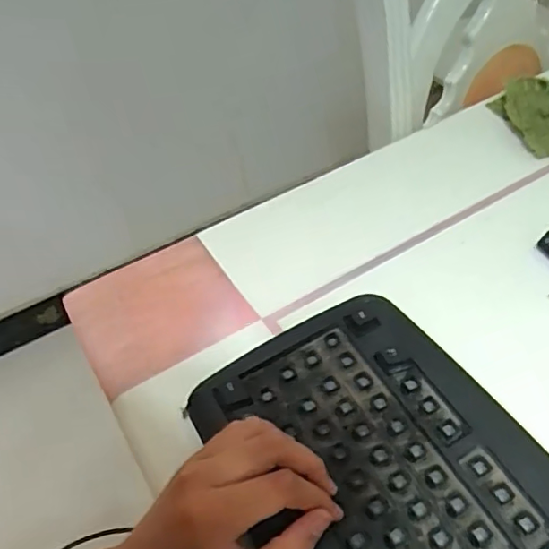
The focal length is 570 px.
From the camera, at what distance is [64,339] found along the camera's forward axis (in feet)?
4.352

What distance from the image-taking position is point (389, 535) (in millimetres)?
296

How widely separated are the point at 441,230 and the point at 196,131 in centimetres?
46.8

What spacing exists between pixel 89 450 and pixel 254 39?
3.408 ft

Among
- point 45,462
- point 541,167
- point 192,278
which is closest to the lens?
point 192,278

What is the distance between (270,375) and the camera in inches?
14.75

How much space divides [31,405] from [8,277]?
0.319 m

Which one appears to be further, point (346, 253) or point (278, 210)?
point (346, 253)

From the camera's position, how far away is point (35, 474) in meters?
1.293

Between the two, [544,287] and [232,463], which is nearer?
[232,463]

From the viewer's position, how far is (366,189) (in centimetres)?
54.1

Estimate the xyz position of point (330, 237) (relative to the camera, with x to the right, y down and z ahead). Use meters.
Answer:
(0.056, -0.035, 0.551)

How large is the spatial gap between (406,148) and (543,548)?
0.373m

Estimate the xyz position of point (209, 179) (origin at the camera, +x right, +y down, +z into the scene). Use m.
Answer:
(-0.102, -0.152, 0.948)

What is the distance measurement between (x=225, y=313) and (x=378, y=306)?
11.6cm

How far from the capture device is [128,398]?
1.303 ft

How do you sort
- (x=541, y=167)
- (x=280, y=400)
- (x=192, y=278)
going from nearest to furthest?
(x=280, y=400), (x=192, y=278), (x=541, y=167)

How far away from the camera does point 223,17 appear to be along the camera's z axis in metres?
0.540

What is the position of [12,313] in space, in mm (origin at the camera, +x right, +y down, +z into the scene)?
(-543, 85, 1259)

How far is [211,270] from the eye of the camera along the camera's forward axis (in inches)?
18.00

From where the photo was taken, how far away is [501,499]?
29.9 cm

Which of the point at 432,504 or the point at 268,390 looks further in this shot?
the point at 268,390

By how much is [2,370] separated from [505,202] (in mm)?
1193
